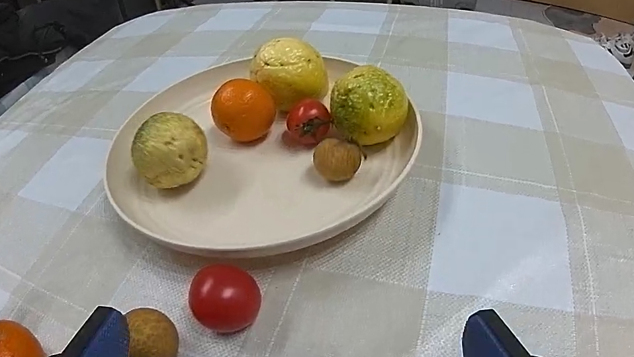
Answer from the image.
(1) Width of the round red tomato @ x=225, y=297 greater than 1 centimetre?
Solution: yes
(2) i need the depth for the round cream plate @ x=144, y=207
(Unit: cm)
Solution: 22.9 centimetres
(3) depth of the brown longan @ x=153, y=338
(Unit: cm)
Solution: 15.0 centimetres
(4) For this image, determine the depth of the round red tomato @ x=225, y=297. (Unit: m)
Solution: 0.159 metres
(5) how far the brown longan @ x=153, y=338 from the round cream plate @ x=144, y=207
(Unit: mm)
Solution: 99 millimetres
